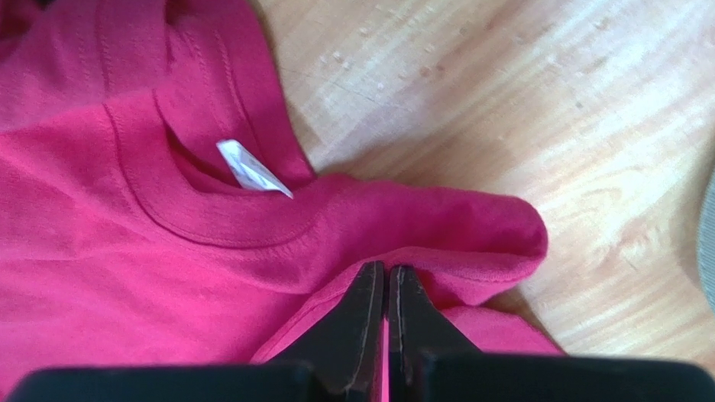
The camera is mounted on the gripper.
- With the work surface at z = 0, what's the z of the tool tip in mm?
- Approximately 63 millimetres
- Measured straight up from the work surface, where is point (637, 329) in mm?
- Approximately 0 millimetres
